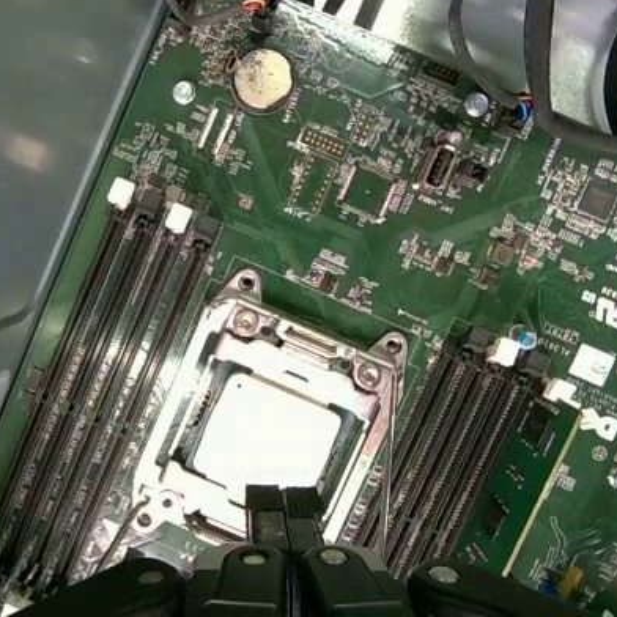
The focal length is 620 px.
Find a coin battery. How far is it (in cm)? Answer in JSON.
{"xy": [262, 79], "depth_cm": 21.0}
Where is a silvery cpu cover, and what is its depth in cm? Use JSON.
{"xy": [235, 325], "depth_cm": 21.5}
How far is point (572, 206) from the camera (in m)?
0.21
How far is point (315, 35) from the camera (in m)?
0.21
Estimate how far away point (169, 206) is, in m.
0.21
